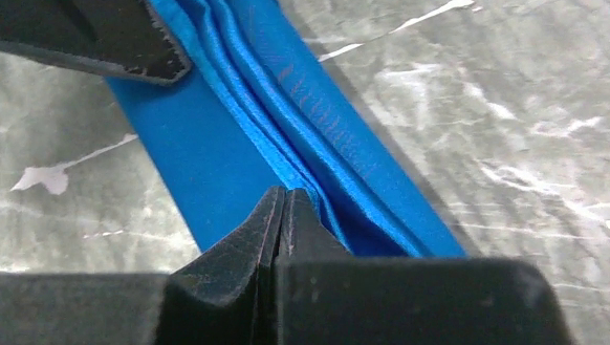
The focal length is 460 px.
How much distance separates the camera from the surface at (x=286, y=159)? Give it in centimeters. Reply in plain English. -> The depth of the surface at (x=286, y=159) is 15.9 cm.
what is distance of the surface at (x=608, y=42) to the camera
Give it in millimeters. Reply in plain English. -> The distance between the lens and the surface at (x=608, y=42) is 138 mm.
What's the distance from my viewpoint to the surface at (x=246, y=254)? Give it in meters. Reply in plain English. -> From the lens, the surface at (x=246, y=254) is about 0.090 m away.
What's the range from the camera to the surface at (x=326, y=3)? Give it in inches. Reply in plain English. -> In camera coordinates, the surface at (x=326, y=3) has a depth of 6.7 in.
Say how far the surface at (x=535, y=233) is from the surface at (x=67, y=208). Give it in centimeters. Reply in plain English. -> distance from the surface at (x=535, y=233) to the surface at (x=67, y=208) is roughly 18.5 cm
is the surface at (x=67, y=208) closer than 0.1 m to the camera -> Nope.
